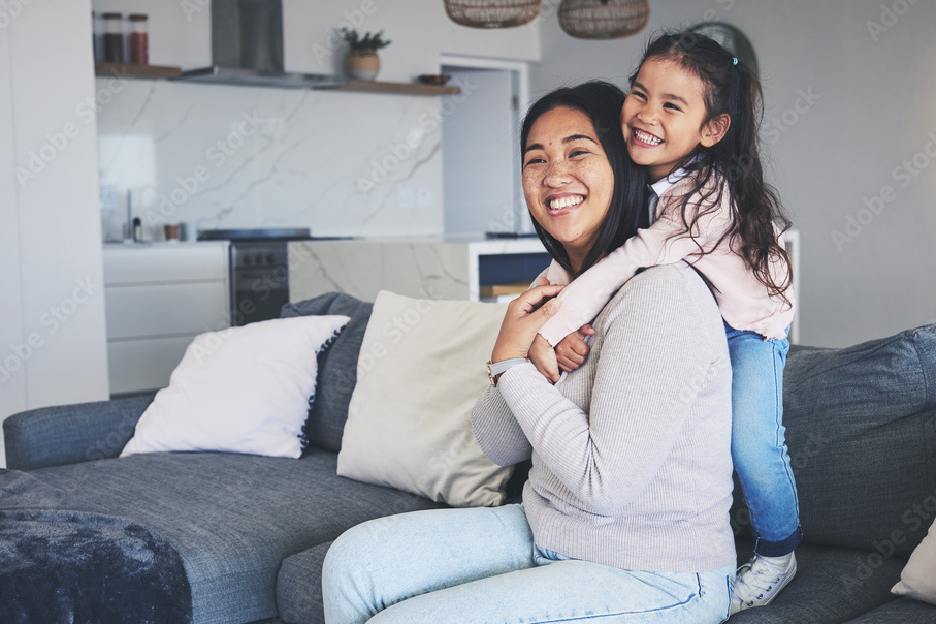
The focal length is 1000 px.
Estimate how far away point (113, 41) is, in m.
5.66
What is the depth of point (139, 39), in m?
5.74
